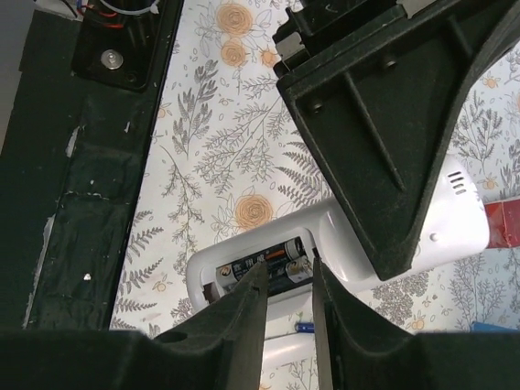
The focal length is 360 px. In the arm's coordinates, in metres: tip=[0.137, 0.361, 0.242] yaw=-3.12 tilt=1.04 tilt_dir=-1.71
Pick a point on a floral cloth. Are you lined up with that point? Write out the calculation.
Floral cloth: at (231, 167)
Where the gripper would land if lowered vertically: (283, 270)
Error right in the image ~ -0.007 m
Error up in the image ~ 0.111 m
Image right, in the arm's axes = (cos(yaw), sin(yaw)) = (cos(-3.12), sin(-3.12)) = (-1.000, -0.022)
Image up, in the arm's axes = (-sin(yaw), cos(yaw)) = (0.022, -1.000)
Move = error right * image right + error up * image up = -0.007 * (-1.000, -0.022) + 0.111 * (0.022, -1.000) = (0.009, -0.111) m
Target = tip + move = (0.137, 0.361) + (0.009, -0.111) = (0.146, 0.250) m
Length of the move = sqrt(0.009**2 + (-0.111)**2) = 0.111 m
Lined up (within 0.02 m)? 0.111 >= 0.02, so no
